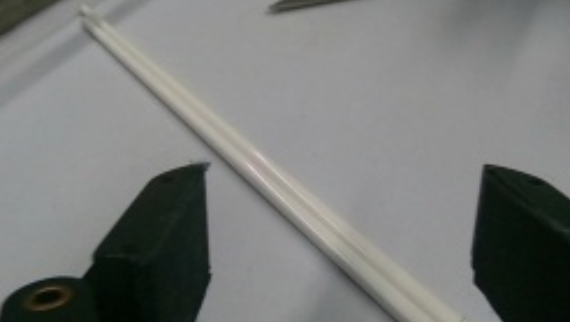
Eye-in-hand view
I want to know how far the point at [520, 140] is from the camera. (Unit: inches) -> roughly 8.7 inches
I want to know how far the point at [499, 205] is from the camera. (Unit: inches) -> roughly 3.6 inches
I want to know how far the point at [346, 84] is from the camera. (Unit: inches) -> roughly 9.2 inches
